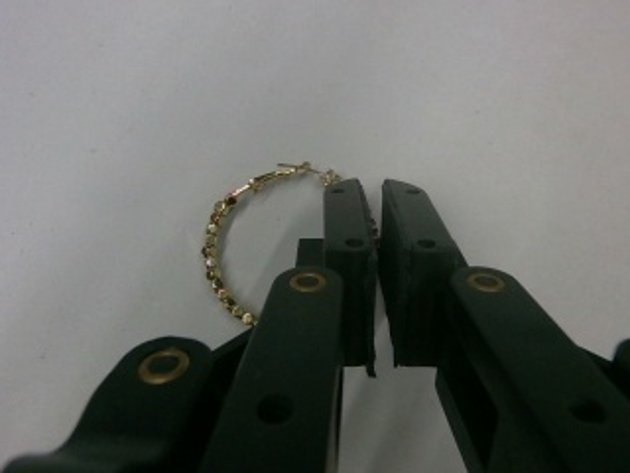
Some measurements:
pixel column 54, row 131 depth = 4.8 in
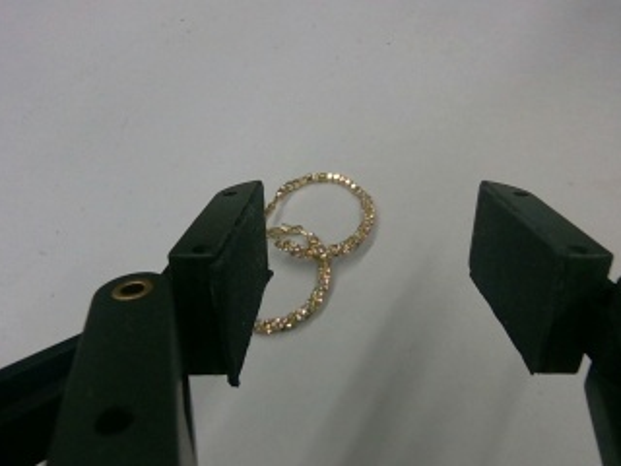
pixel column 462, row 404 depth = 5.0 in
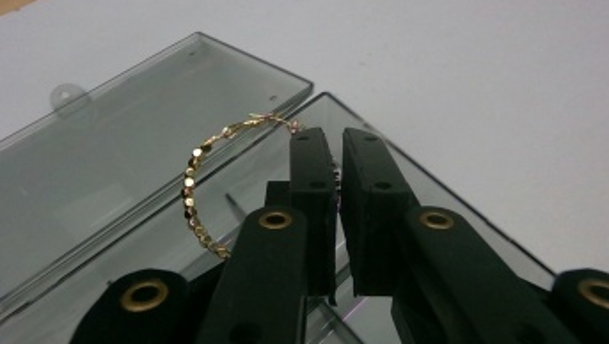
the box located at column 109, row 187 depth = 8.1 in
